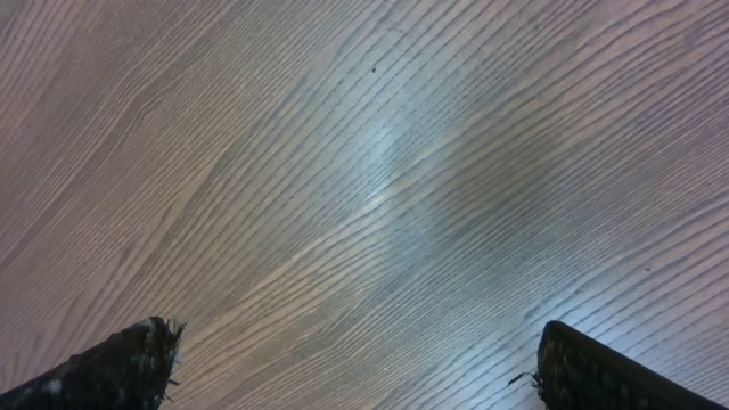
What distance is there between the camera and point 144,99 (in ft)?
1.198

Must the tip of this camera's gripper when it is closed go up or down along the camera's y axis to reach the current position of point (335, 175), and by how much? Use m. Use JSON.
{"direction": "up", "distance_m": 0.060}

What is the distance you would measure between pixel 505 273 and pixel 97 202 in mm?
423

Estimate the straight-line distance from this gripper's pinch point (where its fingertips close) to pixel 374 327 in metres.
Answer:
0.275

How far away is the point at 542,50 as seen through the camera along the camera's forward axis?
0.289 meters

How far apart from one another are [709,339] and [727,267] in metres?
0.062

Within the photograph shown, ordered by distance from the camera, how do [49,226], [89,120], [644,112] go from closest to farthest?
[644,112]
[89,120]
[49,226]

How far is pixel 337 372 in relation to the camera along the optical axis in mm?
372

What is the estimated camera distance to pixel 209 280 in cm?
38.4

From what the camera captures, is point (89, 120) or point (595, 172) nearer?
point (595, 172)

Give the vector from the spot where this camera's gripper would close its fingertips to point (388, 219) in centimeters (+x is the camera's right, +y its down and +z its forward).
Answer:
(2.5, -2.1, 24.1)

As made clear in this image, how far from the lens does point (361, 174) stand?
13.14 inches

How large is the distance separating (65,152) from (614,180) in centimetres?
53.3

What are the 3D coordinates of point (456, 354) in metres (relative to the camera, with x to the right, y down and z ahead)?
(0.089, 0.141, 0.343)

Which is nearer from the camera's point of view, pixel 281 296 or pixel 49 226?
pixel 281 296

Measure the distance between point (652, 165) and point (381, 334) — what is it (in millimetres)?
269

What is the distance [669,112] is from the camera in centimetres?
27.8

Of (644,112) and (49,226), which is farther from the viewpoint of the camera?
(49,226)

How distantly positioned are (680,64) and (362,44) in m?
0.242

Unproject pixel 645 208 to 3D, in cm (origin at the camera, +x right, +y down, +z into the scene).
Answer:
(22.7, 0.4, 29.2)

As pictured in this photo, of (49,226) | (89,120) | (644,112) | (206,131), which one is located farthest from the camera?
(49,226)

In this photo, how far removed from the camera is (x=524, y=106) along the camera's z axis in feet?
0.977

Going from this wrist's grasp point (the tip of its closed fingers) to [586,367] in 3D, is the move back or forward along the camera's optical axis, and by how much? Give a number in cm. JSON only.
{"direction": "back", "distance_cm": 1.8}

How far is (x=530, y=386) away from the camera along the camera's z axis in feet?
1.097

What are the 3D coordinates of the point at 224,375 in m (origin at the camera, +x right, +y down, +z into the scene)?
(-0.148, 0.187, 0.400)

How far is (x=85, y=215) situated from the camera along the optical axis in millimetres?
403

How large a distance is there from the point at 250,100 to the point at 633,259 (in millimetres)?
359
